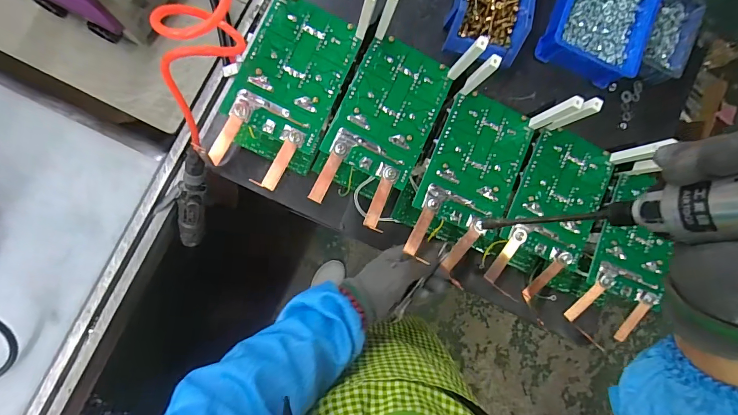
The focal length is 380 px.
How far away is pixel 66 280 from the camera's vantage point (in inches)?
20.63

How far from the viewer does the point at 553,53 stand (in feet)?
2.04

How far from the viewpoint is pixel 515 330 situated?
52.74 inches

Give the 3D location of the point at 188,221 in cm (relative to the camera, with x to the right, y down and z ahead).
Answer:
(-26.9, 2.0, 56.4)

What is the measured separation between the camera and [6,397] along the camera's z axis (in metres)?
0.50

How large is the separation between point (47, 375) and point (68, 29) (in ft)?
1.58

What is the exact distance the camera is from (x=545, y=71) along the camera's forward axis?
0.62 metres

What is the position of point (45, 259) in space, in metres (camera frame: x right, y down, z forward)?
(-0.444, 0.072, 0.519)

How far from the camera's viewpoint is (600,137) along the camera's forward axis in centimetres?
68.3

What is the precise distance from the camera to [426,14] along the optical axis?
1.994 feet

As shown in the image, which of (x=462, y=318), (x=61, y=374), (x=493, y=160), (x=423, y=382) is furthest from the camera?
(x=462, y=318)

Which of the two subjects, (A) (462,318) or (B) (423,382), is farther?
(A) (462,318)

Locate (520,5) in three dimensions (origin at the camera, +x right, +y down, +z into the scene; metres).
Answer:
(0.228, -0.303, 0.567)

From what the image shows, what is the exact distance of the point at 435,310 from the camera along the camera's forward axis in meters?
1.31

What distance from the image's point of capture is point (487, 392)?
4.359ft

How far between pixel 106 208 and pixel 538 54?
71.1cm

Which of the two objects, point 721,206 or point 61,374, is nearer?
point 721,206

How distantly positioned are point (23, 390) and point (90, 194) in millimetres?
274

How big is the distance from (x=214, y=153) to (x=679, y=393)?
0.44 m

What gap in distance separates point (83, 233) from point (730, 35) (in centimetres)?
112.0

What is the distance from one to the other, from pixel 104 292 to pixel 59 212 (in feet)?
0.41

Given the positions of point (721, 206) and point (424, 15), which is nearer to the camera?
point (721, 206)

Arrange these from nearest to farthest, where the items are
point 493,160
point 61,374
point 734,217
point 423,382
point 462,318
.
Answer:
point 734,217
point 423,382
point 493,160
point 61,374
point 462,318
